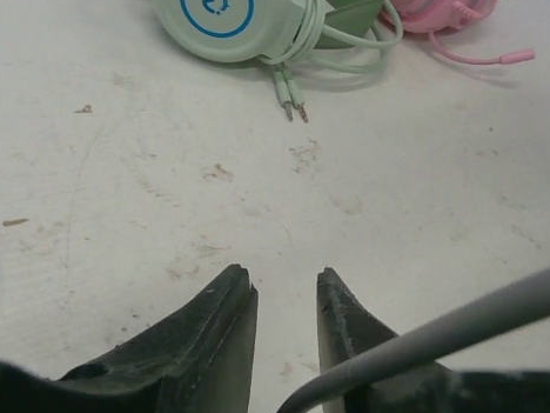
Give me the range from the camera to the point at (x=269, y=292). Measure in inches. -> It's 11.9 inches away.
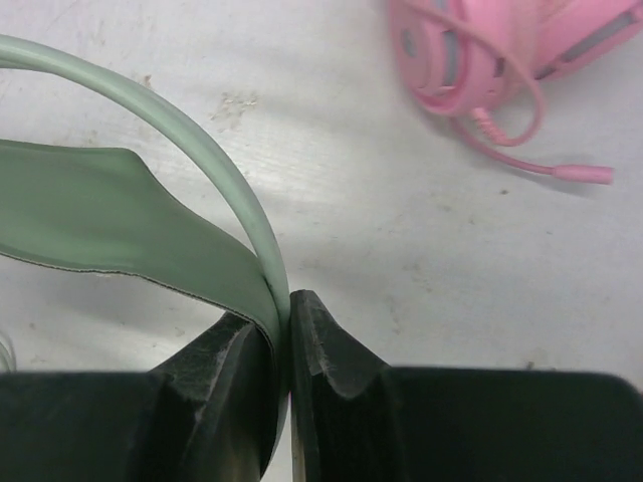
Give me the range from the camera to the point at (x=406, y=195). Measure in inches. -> It's 12.6 inches away.
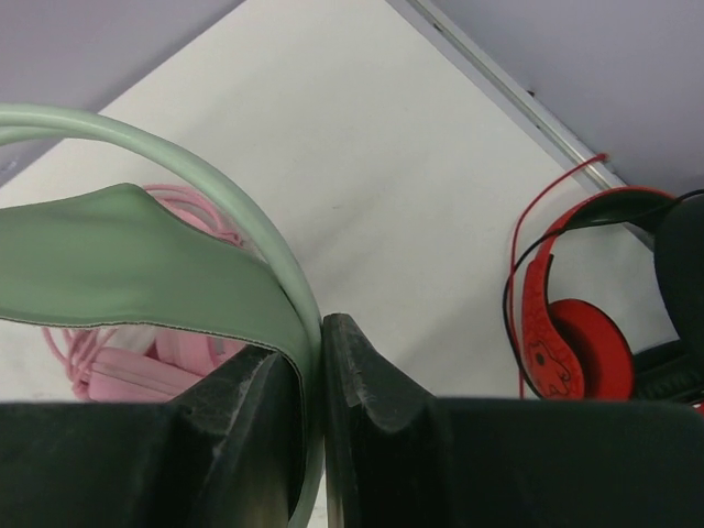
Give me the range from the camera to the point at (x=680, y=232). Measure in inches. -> It's 12.9 inches away.
